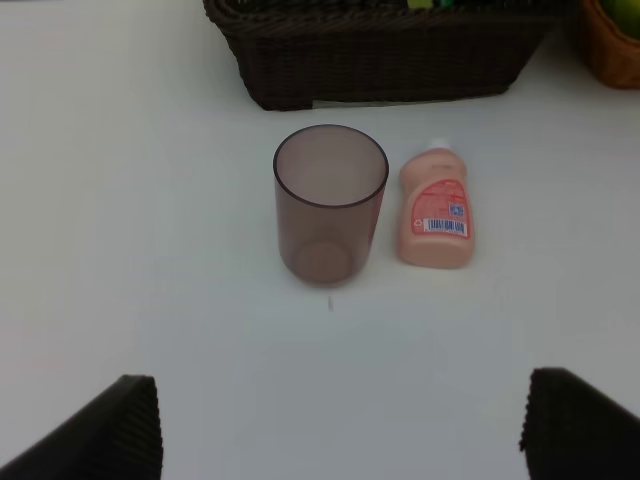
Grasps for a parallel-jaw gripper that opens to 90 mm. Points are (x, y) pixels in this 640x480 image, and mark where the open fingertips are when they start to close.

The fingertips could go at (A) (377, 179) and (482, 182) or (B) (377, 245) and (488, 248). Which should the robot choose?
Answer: A

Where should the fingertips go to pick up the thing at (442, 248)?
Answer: [[390, 194], [473, 190]]

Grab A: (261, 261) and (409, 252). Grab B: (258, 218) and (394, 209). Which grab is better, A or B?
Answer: B

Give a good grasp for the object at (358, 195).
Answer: [[256, 198], [397, 210]]

